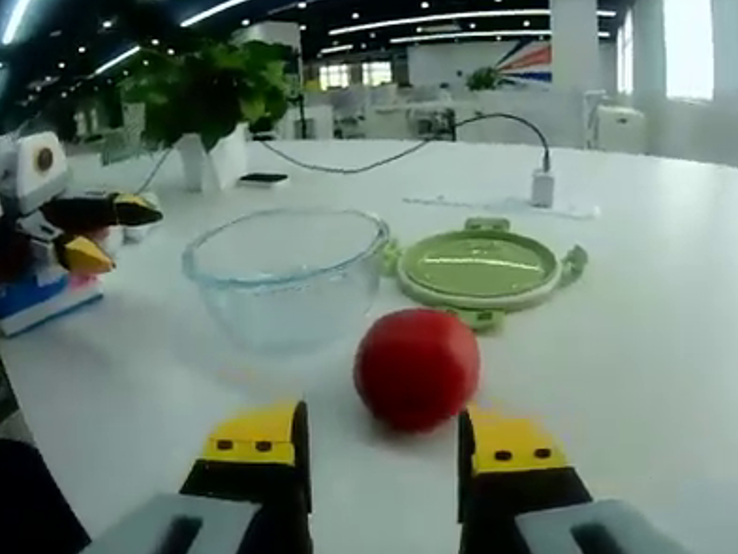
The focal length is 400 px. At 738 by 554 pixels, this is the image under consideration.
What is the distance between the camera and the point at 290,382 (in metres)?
0.25

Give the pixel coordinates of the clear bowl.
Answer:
(288, 275)

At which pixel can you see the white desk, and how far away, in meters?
(718,359), 0.195 meters

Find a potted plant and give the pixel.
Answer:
(215, 96)

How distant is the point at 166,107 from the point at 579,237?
2.236 feet

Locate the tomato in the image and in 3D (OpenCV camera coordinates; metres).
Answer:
(417, 369), at (0.023, 0.045, 0.189)

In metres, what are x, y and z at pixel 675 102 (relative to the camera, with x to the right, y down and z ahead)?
(2.659, -1.430, 2.441)

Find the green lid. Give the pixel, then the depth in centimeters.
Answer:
[479,265], 37.1 centimeters

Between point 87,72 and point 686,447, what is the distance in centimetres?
718.3

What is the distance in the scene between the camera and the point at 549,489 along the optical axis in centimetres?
6.8

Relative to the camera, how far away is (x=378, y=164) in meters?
0.89

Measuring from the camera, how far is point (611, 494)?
142 millimetres

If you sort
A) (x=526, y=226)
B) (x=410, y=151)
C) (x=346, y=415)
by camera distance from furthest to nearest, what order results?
(x=410, y=151), (x=526, y=226), (x=346, y=415)

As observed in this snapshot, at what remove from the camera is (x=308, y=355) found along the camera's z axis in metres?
0.28

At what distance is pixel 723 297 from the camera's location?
0.830 ft

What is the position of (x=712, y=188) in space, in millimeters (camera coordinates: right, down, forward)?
(664, -145, 543)

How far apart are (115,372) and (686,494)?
1.212 ft

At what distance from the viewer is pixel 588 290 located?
312 millimetres

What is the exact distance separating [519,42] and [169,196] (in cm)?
574.1

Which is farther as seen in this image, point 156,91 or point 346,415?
point 156,91

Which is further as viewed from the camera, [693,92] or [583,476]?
[693,92]

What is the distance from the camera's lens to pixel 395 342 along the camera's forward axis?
197mm
